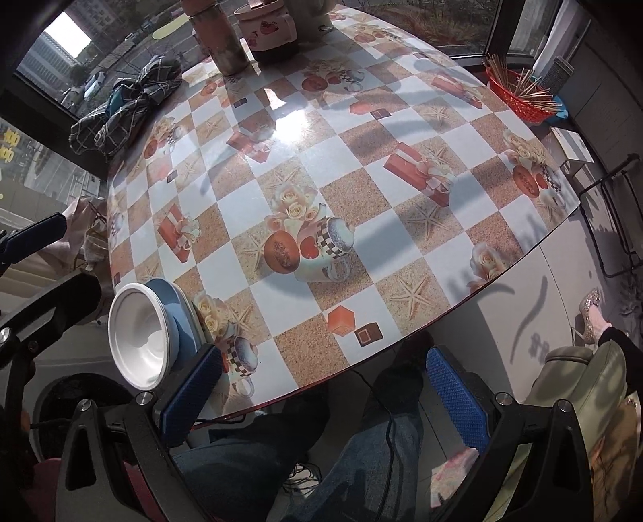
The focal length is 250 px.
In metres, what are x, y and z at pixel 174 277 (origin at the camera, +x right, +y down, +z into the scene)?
(-0.206, 0.021, 0.303)

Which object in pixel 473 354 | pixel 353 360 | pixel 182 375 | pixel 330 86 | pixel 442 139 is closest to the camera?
pixel 182 375

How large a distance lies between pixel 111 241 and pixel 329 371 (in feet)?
1.456

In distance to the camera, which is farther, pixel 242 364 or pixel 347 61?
pixel 347 61

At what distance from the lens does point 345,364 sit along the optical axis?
0.244 metres

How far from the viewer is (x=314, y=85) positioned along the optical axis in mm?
340

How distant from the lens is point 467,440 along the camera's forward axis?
5.7 centimetres

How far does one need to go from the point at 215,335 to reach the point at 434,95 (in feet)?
1.538

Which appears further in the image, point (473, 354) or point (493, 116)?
point (473, 354)

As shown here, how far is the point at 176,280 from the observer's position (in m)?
0.301

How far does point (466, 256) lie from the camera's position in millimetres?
245

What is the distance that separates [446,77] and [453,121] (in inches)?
4.61

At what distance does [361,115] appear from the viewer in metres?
0.310

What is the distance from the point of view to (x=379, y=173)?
0.935 ft

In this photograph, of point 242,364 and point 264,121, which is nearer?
point 242,364

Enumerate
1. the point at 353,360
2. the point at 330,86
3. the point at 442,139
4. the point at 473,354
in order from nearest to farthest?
the point at 353,360 → the point at 442,139 → the point at 330,86 → the point at 473,354

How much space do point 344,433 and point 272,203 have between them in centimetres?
77.0

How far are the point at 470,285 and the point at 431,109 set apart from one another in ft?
0.854

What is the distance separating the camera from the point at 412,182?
276mm

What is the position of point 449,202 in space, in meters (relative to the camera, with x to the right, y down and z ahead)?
(0.152, -0.072, 0.262)

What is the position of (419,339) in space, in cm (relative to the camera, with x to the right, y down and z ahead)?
(31.2, 24.6, 71.7)

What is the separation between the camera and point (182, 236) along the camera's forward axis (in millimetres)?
315

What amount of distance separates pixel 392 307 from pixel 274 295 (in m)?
0.129
